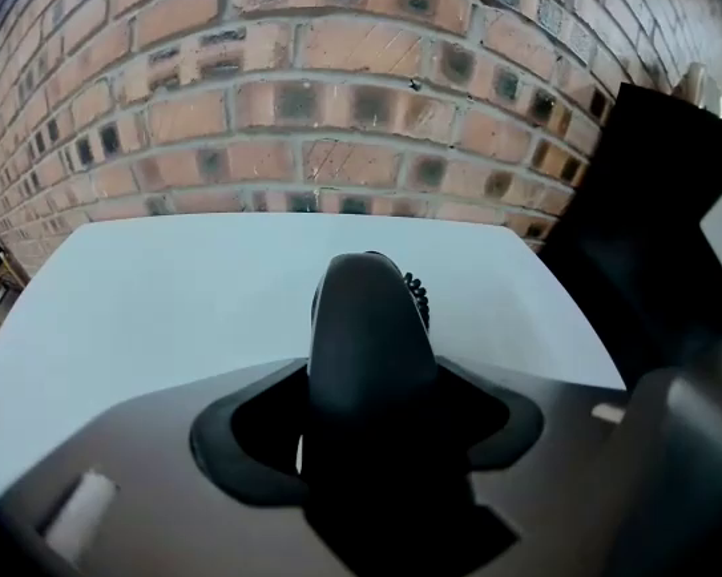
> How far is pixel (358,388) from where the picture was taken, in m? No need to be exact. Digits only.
0.08
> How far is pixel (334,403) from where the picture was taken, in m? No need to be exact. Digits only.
0.08
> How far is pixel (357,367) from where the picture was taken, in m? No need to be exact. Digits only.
0.09
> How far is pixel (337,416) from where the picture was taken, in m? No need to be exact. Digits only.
0.08
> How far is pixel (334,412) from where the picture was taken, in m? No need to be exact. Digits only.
0.08
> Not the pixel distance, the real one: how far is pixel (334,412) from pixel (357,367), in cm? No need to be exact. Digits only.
2
